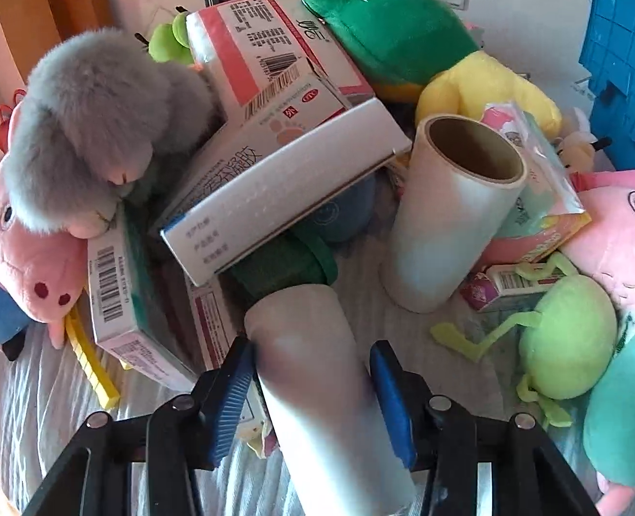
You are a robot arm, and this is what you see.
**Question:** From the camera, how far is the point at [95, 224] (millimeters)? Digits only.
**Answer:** 98

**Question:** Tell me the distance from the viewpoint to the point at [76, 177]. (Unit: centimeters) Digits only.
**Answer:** 8.0

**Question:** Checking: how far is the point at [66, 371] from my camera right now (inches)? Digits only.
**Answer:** 5.0

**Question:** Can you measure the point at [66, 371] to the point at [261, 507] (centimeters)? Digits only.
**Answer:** 14.3

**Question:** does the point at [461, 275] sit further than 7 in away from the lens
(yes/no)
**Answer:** no

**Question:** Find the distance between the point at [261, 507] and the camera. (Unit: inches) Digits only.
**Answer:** 3.8

